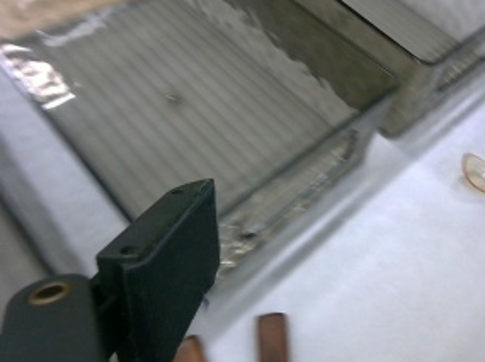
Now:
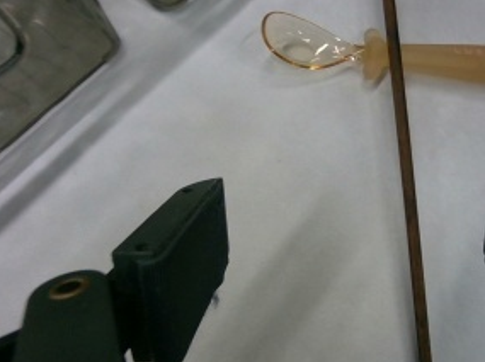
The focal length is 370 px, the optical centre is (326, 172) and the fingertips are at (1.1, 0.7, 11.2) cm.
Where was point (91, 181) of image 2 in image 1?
[348, 242]
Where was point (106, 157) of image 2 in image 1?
[359, 228]
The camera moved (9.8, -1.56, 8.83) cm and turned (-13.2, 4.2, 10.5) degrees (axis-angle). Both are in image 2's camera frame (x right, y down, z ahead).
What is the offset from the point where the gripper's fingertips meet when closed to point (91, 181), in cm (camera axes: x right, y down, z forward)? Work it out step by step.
Match in image 1: (348, 242)
Lens distortion: small
Corrected for the turn = (348, 242) rotated by (13.2, -4.2, -10.5) degrees = (325, 154)
Disparity in x = 325 - 91 = 234 px
Pixels from centre = 325 - 326 = -1 px
Depth = (focal length * move right - pixels from centre * move ahead) / disparity = (370 * 9.8 - (-1) * 8.83) / 234 = (3626 - (-8.83)) / 234 = 3634.83 / 234 = 15.5 cm
Right of the camera = (x - centre x) * depth / focal length = (91 - 326) * 15.5 / 370 = -9.8 cm
Down from the camera = (y - centre y) * depth / focal length = (181 - 172) * 15.5 / 370 = 0.4 cm
Offset = (right, down, depth) - fingertips = (-9.8, 0.4, 15.5) - (1.1, 0.7, 11.2) = (-10.9, -0.3, 4.3) cm
Between the fingers? no
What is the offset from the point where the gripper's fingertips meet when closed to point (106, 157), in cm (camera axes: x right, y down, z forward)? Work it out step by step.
Match in image 1: (359, 228)
Lens distortion: small
Corrected for the turn = (359, 228) rotated by (13.2, -4.2, -10.5) degrees = (333, 138)
Disparity in x = 333 - 106 = 227 px
Pixels from centre = 333 - 326 = 7 px
Depth = (focal length * move right - pixels from centre * move ahead) / disparity = (370 * 9.8 - 7 * 8.83) / 227 = (3626 - 61.81) / 227 = 3564.19 / 227 = 15.7 cm
Right of the camera = (x - centre x) * depth / focal length = (106 - 326) * 15.7 / 370 = -9.3 cm
Down from the camera = (y - centre y) * depth / focal length = (157 - 172) * 15.7 / 370 = -0.6 cm
Offset = (right, down, depth) - fingertips = (-9.3, -0.6, 15.7) - (1.1, 0.7, 11.2) = (-10.4, -1.3, 4.5) cm
Between the fingers? no
